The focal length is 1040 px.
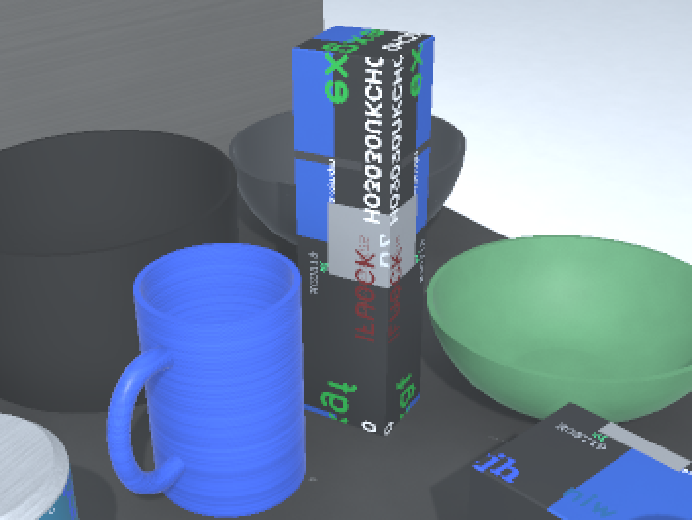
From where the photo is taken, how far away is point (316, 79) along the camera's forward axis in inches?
17.69

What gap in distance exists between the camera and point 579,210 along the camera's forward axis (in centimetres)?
263.3

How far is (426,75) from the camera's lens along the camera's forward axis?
0.459m

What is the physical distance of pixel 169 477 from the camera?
1.463 feet

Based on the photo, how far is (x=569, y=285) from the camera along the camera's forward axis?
598 mm

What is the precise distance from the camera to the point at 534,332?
0.590 m

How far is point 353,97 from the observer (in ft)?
1.457

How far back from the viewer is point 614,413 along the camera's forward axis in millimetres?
488

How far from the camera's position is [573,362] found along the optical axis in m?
0.570
